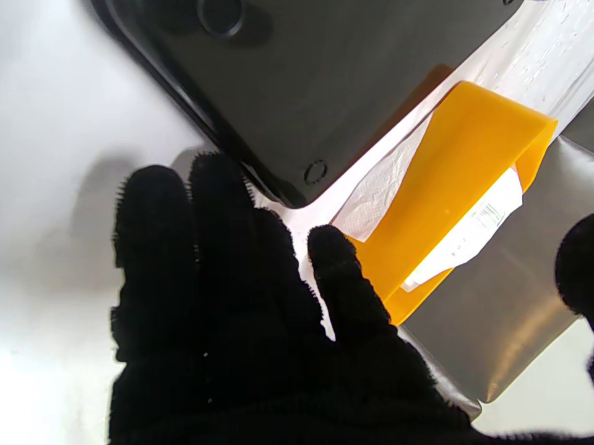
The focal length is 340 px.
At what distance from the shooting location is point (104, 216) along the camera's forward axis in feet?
0.398

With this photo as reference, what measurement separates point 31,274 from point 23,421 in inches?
3.67

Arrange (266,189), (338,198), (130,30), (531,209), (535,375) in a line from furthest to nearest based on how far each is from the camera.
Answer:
(531,209) > (535,375) > (338,198) > (266,189) > (130,30)

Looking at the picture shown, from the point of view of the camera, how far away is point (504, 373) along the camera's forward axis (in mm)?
448

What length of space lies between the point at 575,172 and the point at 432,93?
1.421ft

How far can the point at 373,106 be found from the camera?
0.480ft

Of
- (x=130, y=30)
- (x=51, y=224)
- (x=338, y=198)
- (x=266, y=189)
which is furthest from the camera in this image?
(x=338, y=198)

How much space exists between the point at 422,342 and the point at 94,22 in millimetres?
558

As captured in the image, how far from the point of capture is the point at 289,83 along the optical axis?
0.111 metres

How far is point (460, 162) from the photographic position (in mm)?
188

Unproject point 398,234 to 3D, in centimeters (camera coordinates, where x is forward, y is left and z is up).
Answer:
(19.5, -6.0, -0.7)

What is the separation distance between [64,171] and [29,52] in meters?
0.033

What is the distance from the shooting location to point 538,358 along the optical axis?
0.434m

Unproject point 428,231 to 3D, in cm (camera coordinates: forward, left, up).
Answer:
(18.6, -7.5, -0.5)

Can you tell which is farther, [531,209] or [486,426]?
[531,209]

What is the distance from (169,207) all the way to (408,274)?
135 mm

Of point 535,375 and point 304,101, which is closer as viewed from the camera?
point 304,101

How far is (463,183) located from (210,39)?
0.152 meters

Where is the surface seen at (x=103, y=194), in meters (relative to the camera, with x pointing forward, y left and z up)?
(0.116, 0.063, 0.009)

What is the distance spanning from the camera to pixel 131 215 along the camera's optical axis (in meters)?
0.094

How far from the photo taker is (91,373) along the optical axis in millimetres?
170

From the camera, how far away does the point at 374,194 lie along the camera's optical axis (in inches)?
8.04

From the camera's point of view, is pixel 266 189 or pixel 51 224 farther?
pixel 266 189
